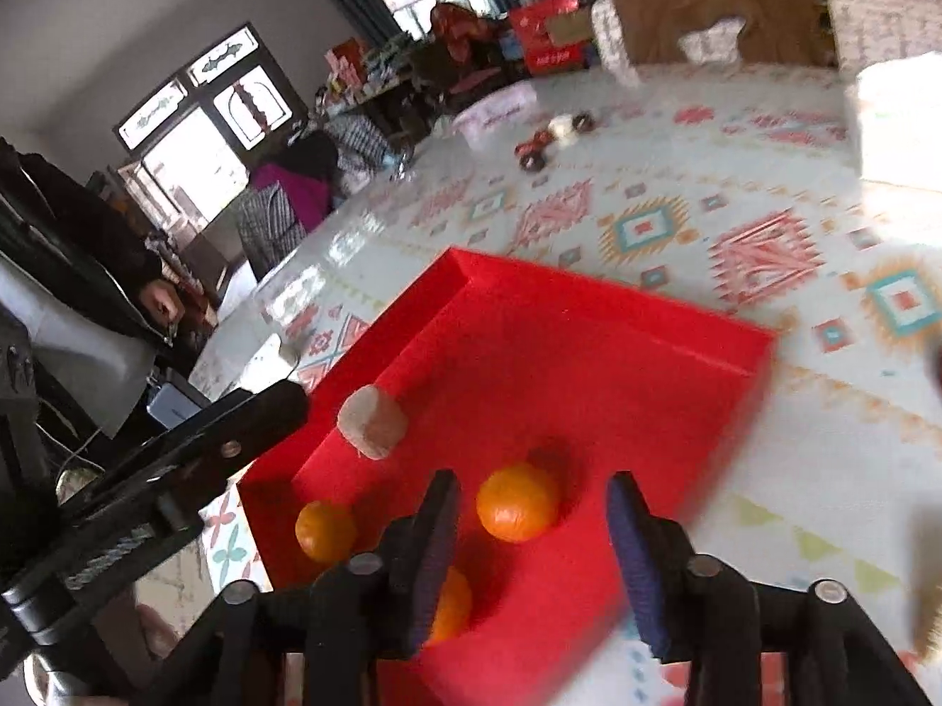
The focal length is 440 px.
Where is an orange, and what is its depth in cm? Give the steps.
Location: (519, 498)
Edge pixels: (481, 521), (556, 483)
Apparent size = sqrt((556 - 481)^2 + (521 - 483)^2) = 84 px
Real size: about 3.4 cm
Depth = focal length * real size / apparent size = 440 * 3.4 / 84 = 17.8 cm
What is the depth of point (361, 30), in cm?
372.8
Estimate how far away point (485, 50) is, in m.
2.82
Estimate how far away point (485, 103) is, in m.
0.75
